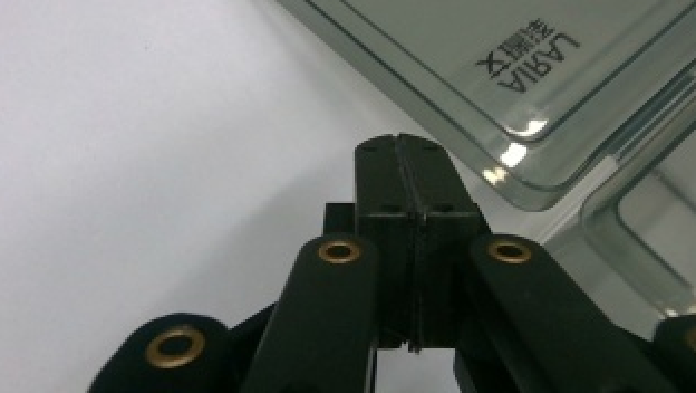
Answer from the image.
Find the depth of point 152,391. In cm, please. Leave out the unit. 5.5
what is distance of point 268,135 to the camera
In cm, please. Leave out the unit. 13.8
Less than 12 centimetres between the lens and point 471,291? Yes
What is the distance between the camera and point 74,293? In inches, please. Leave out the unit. 4.8
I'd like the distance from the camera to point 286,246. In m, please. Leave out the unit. 0.127
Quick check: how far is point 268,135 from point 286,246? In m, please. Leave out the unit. 0.033
